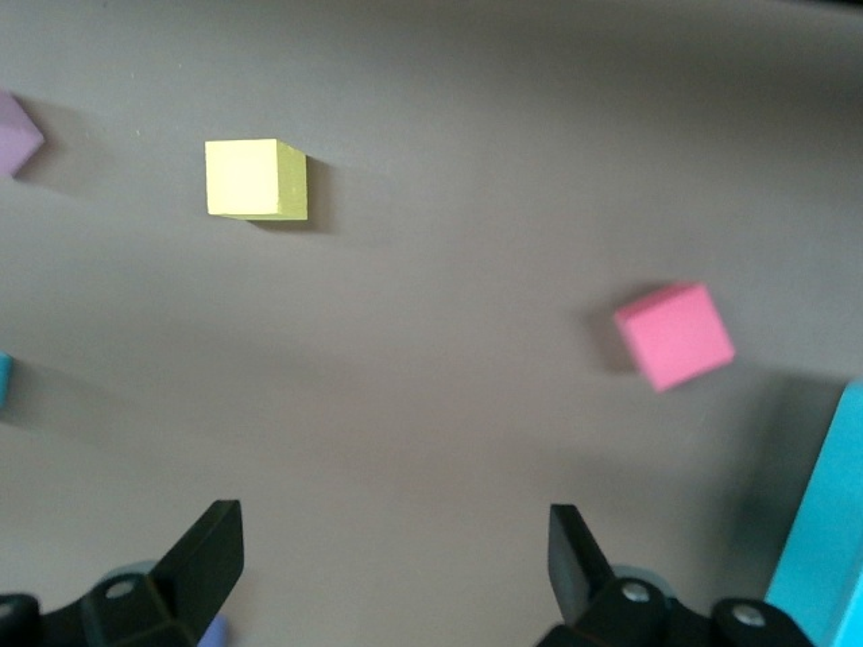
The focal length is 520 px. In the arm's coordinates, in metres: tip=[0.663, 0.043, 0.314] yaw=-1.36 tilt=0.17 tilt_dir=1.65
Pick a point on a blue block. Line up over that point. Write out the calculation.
Blue block: at (816, 585)
Where the gripper would land: (479, 358)
Offset right in the picture: about 0.256 m
Offset up in the picture: about -0.160 m
Picture right, in the arm's axes = (cos(yaw), sin(yaw)) = (cos(-1.36), sin(-1.36)) = (0.209, -0.978)
Picture up, in the arm's axes = (-sin(yaw), cos(yaw)) = (0.978, 0.209)
Move = offset right * picture right + offset up * picture up = 0.256 * (0.209, -0.978) + (-0.160) * (0.978, 0.209) = (-0.103, -0.284) m
Goal = tip + move = (0.663, 0.043) + (-0.103, -0.284) = (0.560, -0.241) m
Length of the move = sqrt((-0.103)^2 + (-0.284)^2) = 0.302 m
Lined up before moving (within 0.02 m)? 0.302 >= 0.02, so no
